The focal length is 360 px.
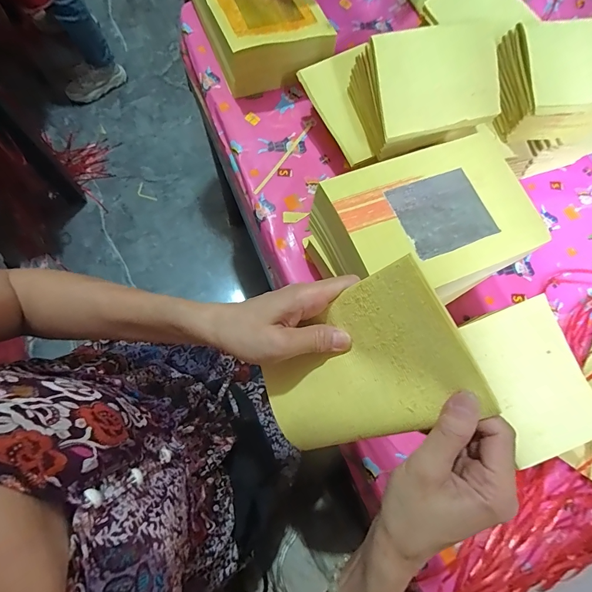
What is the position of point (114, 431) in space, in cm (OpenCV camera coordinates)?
(-13.0, 9.7, 25.7)

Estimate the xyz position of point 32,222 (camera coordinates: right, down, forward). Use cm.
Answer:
(-94.9, -26.3, 129.4)

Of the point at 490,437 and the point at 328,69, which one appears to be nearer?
the point at 490,437

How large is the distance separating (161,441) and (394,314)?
0.24 m

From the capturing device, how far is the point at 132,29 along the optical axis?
1.52 meters

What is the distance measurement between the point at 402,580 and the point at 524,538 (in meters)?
0.30

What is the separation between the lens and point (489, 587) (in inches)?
16.03

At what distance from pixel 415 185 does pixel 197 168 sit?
1154mm

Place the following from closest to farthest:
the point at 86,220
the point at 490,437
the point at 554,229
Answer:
the point at 490,437 < the point at 554,229 < the point at 86,220

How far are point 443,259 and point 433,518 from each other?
25.5 cm

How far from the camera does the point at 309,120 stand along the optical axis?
0.58m

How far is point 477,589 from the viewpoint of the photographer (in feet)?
1.33

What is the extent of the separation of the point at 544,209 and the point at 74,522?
70.5cm

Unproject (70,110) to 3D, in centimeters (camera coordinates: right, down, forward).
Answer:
(-89.4, -73.8, 142.8)

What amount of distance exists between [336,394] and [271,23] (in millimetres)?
536

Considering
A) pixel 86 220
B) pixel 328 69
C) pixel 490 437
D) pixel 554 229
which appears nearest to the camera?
pixel 490 437

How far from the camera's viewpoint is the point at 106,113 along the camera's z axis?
4.587ft

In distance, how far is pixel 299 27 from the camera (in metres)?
0.53

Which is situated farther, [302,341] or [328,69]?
[328,69]

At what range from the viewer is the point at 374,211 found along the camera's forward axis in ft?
1.30

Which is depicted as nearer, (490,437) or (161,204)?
(490,437)

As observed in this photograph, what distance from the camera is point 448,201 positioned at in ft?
1.35

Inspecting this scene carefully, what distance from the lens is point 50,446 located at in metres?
0.21
